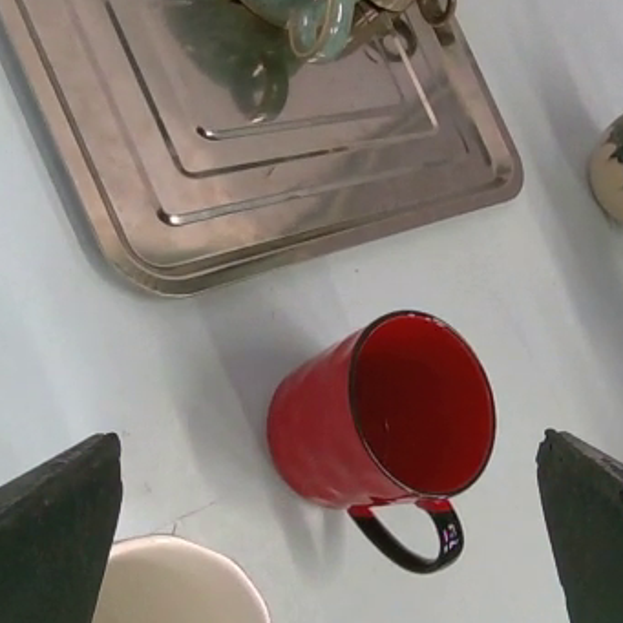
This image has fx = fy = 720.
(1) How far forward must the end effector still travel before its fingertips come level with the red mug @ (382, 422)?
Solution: 0.151 m
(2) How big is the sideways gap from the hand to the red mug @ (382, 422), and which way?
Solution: right: 0.027 m
